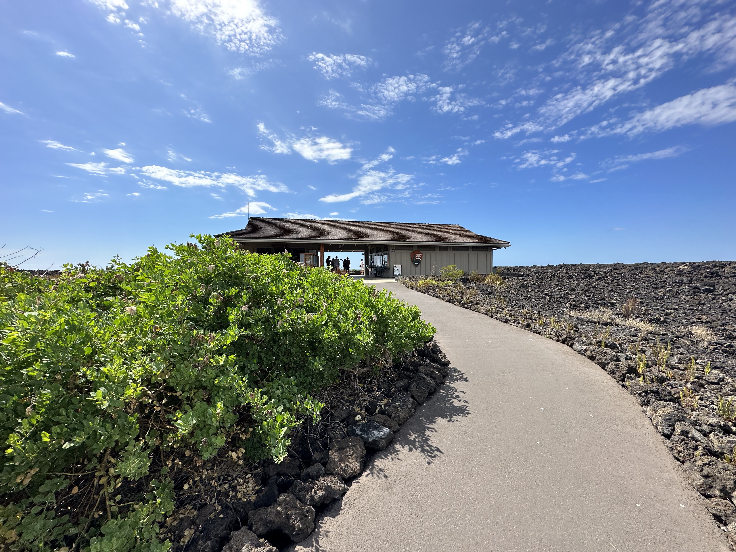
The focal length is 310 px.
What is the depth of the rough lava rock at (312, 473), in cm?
243.4
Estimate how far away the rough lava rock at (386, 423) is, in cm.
314.1
